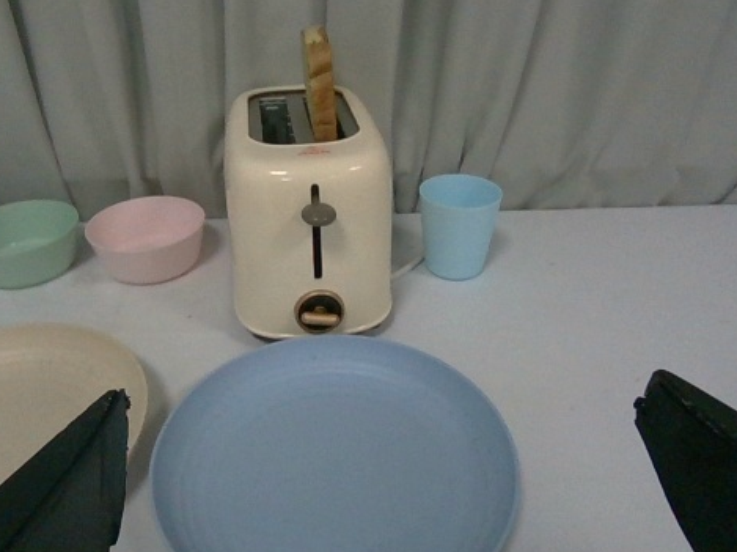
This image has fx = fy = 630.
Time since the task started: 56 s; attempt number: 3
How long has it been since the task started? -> 56 s
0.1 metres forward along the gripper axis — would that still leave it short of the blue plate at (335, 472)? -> yes
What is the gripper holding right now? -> The gripper isn't holding anything; its fingers are apart.
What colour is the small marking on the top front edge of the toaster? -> The small marking is red.
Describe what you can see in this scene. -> A cream toaster with a slice of bread sticking out of the top stands on a white surface in front of a grey curtain. Around it are a green bowl, a pink bowl, a light blue cup, a blue plate and a beige plate. Two dark gripper fingers show at the left and right edges.
